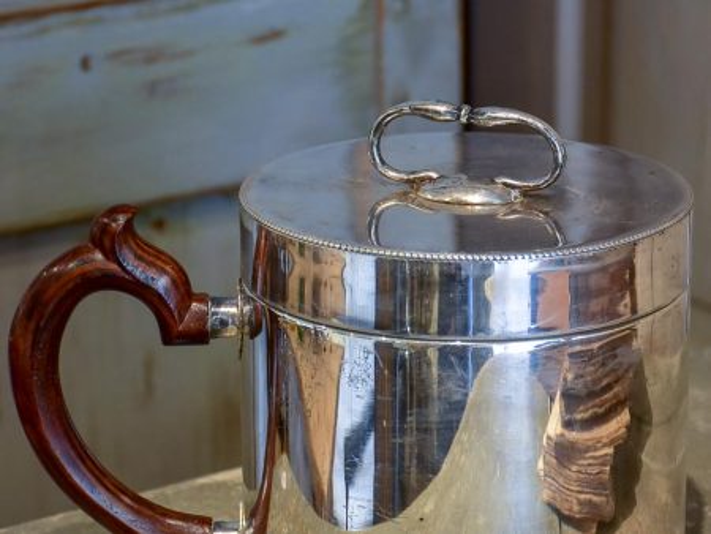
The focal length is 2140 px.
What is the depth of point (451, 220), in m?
0.642
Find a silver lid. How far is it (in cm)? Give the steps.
Pixel: (468, 247)
Edge pixels: (244, 237), (686, 237)
Size in the image = 686 - 244 = 442 px
True size ≈ 13.2 cm
Distance from the camera = focal length × true size / size in the image = 2140 × 13.2 / 442 = 63.9 cm
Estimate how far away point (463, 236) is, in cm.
63.1
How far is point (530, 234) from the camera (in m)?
0.634
